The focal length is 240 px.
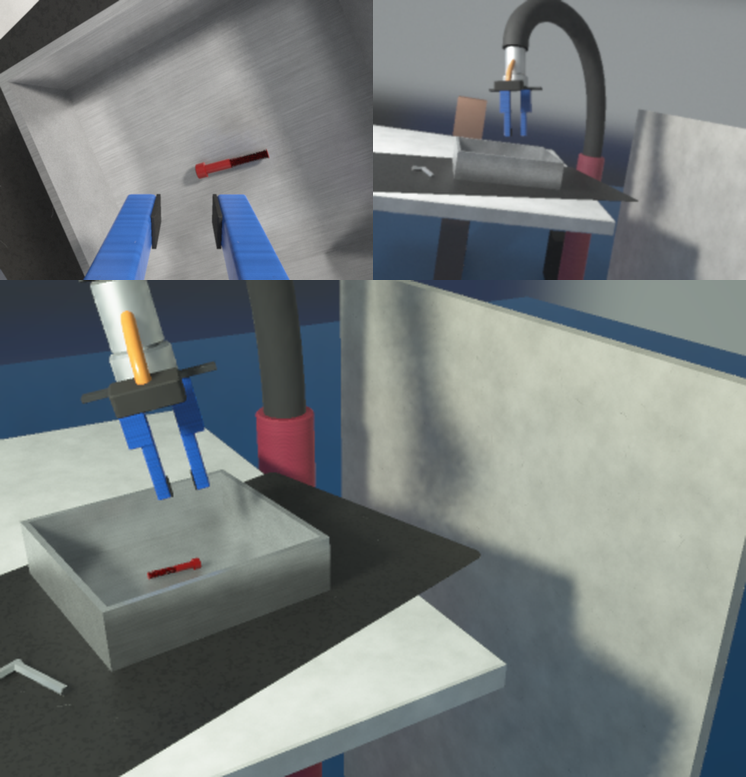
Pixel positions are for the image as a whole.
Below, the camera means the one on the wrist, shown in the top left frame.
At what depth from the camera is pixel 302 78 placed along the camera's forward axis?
0.180 meters

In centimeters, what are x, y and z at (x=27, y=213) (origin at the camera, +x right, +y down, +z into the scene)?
(-15.9, 7.3, 24.5)

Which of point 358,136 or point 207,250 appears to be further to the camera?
point 207,250

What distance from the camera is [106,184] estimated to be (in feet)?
0.717

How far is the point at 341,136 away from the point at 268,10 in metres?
0.107

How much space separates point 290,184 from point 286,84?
0.077m

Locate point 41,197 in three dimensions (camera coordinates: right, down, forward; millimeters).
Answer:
(-142, 57, 240)

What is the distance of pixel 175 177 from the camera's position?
207 mm

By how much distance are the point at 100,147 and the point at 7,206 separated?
0.412 ft

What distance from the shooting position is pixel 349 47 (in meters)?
0.172

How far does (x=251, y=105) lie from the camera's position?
18.9 cm

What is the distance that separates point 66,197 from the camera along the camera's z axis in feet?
0.555

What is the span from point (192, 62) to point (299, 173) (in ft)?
0.393

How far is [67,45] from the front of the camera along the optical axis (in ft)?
0.496

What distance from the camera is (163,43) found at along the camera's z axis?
198 millimetres

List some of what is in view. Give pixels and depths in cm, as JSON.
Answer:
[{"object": "bolt", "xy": [228, 163], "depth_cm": 18.7}, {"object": "bin", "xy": [207, 107], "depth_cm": 19.6}]

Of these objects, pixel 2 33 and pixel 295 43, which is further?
pixel 2 33

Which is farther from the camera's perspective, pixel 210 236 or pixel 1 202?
pixel 1 202
